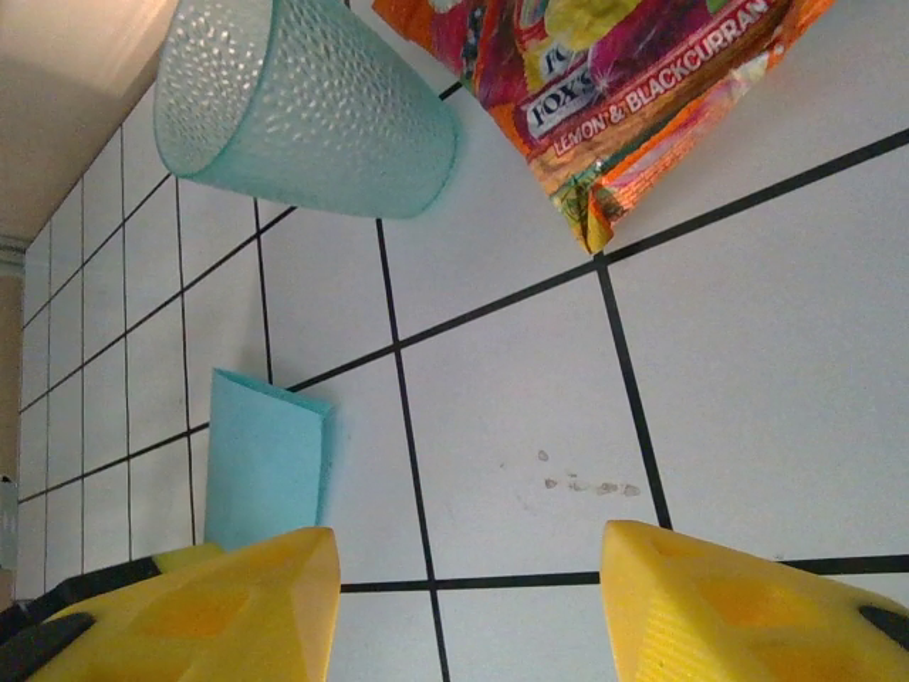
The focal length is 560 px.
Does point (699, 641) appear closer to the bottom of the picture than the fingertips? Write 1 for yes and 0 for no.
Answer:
1
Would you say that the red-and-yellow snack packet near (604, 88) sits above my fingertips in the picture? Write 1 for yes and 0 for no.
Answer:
1
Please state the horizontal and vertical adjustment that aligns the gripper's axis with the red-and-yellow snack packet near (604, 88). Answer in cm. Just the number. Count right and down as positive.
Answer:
+4.2, -6.7
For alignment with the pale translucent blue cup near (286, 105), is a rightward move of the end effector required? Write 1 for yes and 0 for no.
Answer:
0
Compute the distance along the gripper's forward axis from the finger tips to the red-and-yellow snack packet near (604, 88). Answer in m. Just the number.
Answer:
0.115
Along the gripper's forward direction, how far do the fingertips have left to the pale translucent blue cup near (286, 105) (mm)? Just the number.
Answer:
108
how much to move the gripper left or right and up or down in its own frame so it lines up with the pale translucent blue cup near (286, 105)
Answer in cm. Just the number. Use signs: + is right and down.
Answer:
-5.1, -6.3
